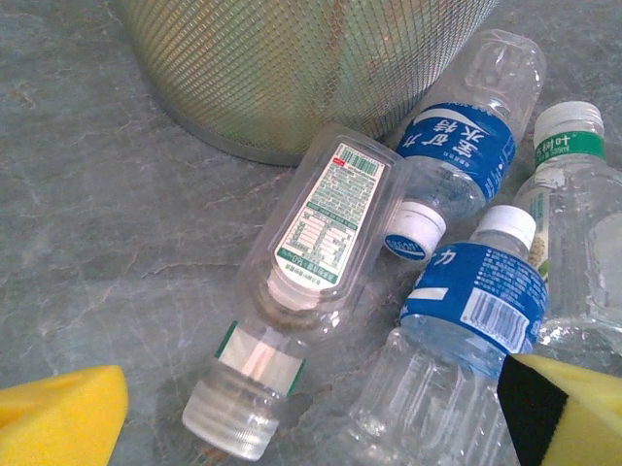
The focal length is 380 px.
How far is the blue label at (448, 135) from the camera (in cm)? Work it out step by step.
True span ≈ 5.9 cm
Endpoints: (415, 118), (506, 166)
Apparent span = √((506 - 415)² + (166 - 118)²) = 103 px
Distance from the camera = focal length × true span / apparent span = 380 × 5.9 / 103 = 21.8 cm
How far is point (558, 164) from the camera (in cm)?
24.2
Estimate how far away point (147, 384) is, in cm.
19.4
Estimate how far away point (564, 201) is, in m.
0.221
